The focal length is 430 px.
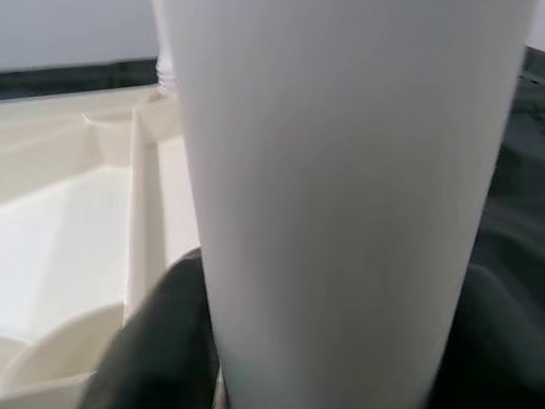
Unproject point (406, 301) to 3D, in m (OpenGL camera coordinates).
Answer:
(0.017, -0.012, -0.053)

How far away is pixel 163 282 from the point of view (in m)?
0.071

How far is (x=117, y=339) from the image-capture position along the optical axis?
6.3 centimetres

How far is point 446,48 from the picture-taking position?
0.154ft

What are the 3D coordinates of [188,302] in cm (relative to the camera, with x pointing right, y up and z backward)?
(-1.3, -1.5, -6.5)

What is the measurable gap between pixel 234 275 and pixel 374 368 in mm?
22

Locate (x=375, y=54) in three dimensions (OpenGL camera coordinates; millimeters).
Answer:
(11, 16, -46)

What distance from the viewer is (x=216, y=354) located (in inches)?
2.61

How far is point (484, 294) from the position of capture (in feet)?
0.209

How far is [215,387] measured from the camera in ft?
0.218

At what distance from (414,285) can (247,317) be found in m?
0.022

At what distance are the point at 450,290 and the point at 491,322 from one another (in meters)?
0.010

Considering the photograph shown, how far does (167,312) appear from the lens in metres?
0.064

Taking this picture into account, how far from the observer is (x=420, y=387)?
2.36 inches

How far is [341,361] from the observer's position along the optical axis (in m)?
0.055
